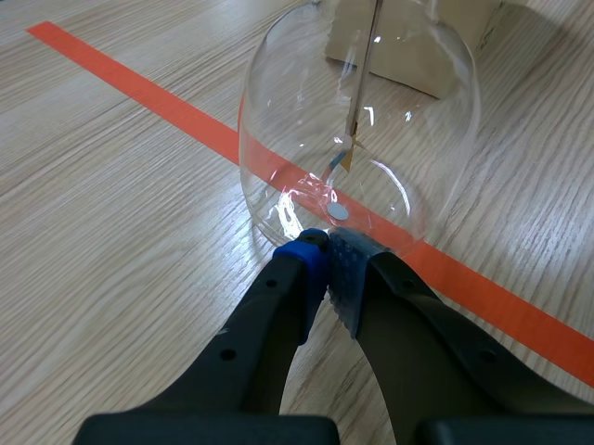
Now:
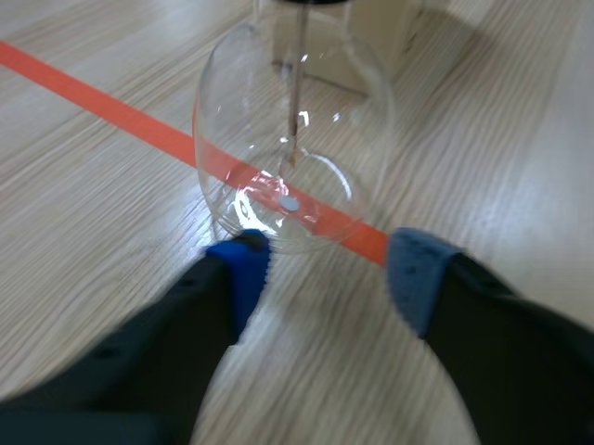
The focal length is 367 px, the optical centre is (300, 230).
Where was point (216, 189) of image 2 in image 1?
[258, 190]
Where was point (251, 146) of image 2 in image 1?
[301, 145]
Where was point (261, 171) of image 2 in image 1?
[309, 174]
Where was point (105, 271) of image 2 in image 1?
[133, 271]
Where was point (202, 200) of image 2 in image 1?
[243, 201]
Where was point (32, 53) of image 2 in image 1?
[86, 39]
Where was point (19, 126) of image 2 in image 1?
[64, 111]
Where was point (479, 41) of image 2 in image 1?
[565, 39]
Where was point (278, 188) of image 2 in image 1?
[327, 194]
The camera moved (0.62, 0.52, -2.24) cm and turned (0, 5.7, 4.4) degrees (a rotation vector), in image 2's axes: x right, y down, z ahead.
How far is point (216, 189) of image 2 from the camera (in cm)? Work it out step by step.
In image 1: (258, 190)
Lens distortion: small
Corrected for the turn = (258, 190) rotated by (0, -5.7, -4.4) degrees = (217, 194)
Parallax in y = 194 - 189 = 5 px, too small to triangulate
Depth: about 21.3 cm
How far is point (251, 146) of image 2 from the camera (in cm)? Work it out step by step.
In image 1: (301, 145)
Lens distortion: small
Corrected for the turn = (301, 145) rotated by (0, -5.7, -4.4) degrees = (258, 146)
Parallax in x = 258 - 251 = 7 px, too small to triangulate
Depth: about 23.5 cm
